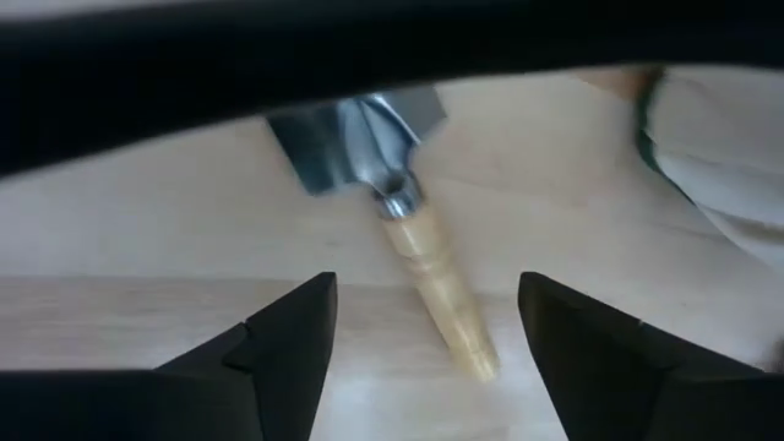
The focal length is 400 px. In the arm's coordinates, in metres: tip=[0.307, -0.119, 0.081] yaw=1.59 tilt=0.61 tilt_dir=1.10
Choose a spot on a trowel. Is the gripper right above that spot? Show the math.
Trowel: pixel (349, 139)
Spot straight below the gripper: (344, 202)
Gap right in the image ≈ 0.001 m
Gap up in the image ≈ 0.028 m
Image right, in the arm's axes = (cos(yaw), sin(yaw)) = (cos(1.59), sin(1.59)) = (-0.019, 1.000)
Image up, in the arm's axes = (-sin(yaw), cos(yaw)) = (-1.000, -0.019)
Move = gap right × image right + gap up × image up = 0.001 × (-0.019, 1.000) + 0.028 × (-1.000, -0.019) = (-0.028, 0.000) m
Goal = tip + move = (0.307, -0.119) + (-0.028, 0.000) = (0.279, -0.119) m
Length of the move = √((-0.028)² + 0.000²) = 0.028 m
Lined up (within 0.02 m)? 0.028 ≥ 0.02, so no
